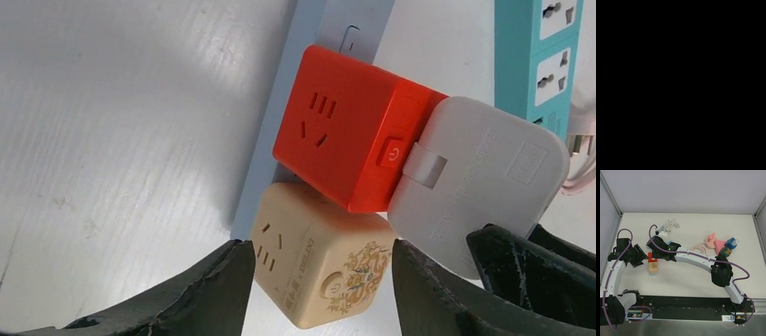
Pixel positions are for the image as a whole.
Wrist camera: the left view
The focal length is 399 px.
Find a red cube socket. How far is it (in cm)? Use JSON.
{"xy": [342, 137], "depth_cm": 17.2}
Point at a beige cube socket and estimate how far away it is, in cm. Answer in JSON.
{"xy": [318, 278], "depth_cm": 18.4}
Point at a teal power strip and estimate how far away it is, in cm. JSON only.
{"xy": [536, 42], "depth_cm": 27.0}
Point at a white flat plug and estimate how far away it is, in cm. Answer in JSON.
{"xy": [478, 182], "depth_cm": 15.1}
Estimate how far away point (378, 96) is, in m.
0.16
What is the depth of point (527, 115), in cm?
30.1
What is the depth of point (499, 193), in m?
0.15
